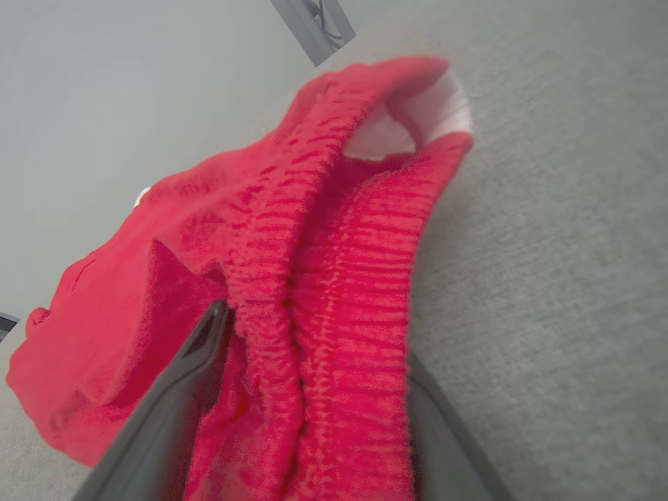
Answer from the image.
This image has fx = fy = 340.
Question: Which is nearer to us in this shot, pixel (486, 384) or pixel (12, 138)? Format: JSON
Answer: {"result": "pixel (486, 384)"}

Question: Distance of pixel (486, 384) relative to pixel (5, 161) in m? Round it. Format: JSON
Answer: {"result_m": 0.80}

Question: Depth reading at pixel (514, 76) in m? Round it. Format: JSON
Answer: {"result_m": 0.12}

